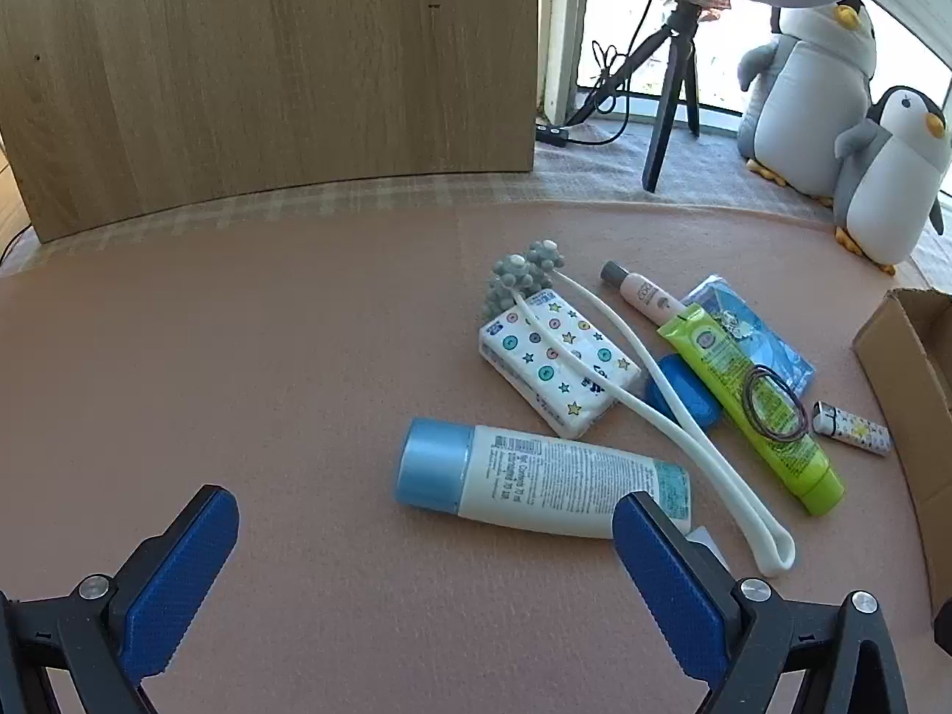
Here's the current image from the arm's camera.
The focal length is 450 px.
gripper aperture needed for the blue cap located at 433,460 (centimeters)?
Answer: 2.9cm
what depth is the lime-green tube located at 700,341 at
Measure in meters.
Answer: 0.232m.
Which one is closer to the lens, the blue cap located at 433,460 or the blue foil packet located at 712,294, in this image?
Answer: I'd say the blue cap.
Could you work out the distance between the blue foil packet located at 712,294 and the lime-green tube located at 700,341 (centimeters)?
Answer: They're about 7.1cm apart.
